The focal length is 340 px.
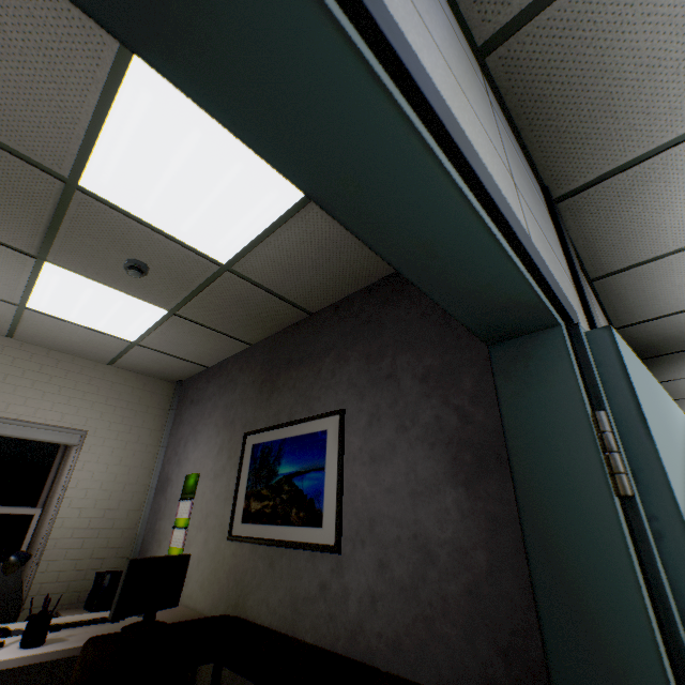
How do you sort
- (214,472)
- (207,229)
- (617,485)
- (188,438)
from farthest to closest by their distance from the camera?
(188,438), (214,472), (207,229), (617,485)

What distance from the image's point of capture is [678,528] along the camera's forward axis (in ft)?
2.27

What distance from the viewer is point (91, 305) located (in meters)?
3.21

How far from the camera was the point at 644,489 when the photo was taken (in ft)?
2.45

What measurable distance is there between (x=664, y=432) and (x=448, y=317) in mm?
1310

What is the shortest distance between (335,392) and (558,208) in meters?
1.89

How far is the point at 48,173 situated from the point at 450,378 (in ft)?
8.53

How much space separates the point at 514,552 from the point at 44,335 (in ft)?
15.6

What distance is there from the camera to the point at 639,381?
92 cm

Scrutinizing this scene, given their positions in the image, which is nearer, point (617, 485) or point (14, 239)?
point (617, 485)

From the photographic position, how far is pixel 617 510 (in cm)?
72

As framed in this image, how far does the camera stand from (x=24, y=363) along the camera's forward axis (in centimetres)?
391

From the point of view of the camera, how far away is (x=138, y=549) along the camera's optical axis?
397cm

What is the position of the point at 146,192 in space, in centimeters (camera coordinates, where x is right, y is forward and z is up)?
(-118, 206, 90)

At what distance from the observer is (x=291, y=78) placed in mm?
426

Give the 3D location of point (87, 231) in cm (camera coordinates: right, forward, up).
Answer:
(-176, 236, 76)

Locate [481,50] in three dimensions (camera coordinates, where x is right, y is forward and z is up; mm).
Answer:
(569, 1406, 1198)

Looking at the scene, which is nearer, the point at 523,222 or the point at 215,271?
the point at 523,222

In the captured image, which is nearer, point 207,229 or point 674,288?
point 207,229

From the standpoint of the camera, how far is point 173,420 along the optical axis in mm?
4660

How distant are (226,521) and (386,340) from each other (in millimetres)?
2147

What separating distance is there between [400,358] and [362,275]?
0.79 meters

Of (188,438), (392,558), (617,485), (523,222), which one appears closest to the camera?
(617,485)
